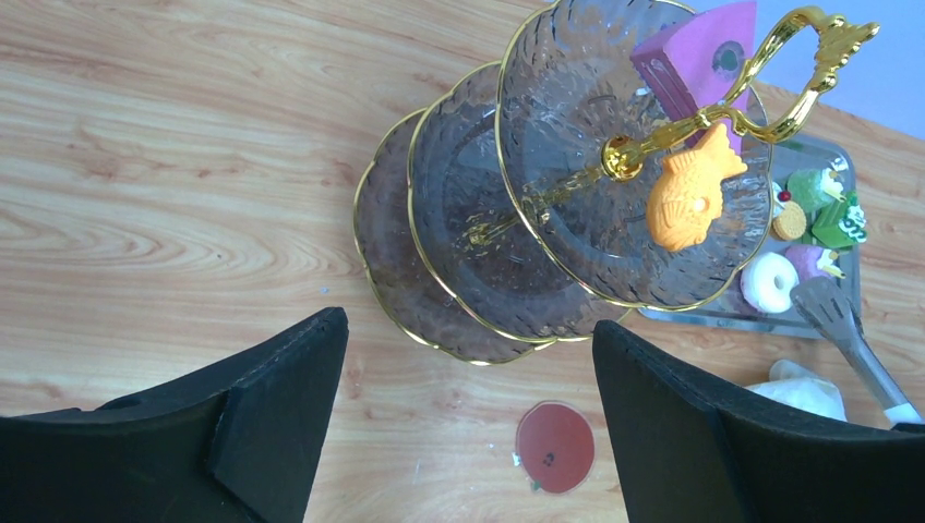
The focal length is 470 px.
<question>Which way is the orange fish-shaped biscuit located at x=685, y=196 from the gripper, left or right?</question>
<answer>right</answer>
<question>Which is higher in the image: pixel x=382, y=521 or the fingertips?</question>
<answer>the fingertips</answer>
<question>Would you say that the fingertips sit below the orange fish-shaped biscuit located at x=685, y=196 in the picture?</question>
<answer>yes</answer>
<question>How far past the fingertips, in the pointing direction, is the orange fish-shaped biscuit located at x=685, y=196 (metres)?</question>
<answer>0.088</answer>
